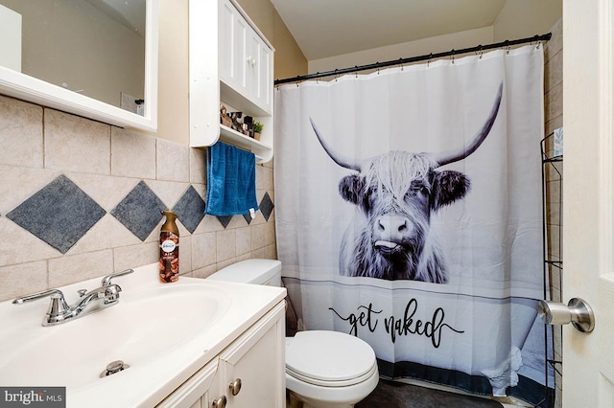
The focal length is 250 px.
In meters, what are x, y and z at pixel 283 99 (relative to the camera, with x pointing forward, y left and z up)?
(1.71, 0.16, 0.72)

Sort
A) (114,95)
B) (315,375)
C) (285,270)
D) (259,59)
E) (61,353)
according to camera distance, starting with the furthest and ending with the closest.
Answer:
(285,270) → (259,59) → (315,375) → (114,95) → (61,353)

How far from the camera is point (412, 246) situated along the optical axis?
1.46 meters

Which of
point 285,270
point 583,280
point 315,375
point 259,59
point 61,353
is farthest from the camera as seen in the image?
point 285,270

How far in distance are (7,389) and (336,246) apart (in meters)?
1.37

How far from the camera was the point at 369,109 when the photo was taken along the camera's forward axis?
1525 mm

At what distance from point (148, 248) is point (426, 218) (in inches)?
53.3

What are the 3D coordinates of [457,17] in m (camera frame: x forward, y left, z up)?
(1.91, -1.14, 1.42)

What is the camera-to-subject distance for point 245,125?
130 cm

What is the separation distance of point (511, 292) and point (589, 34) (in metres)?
1.35

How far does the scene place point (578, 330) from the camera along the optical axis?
0.44 m

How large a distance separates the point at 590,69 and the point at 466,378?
1.63m

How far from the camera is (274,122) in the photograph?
174 cm

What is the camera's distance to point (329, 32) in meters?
2.06

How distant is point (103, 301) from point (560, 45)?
2.08 metres

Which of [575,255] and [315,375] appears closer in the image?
[575,255]

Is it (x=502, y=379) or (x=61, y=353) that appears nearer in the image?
(x=61, y=353)

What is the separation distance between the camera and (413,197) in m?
1.44

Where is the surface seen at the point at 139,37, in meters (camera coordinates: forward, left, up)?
(0.82, 0.55, 0.54)

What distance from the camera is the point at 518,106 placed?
1315mm

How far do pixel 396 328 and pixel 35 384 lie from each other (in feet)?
5.00

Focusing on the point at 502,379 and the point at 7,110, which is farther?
the point at 502,379

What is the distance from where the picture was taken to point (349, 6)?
5.85 ft
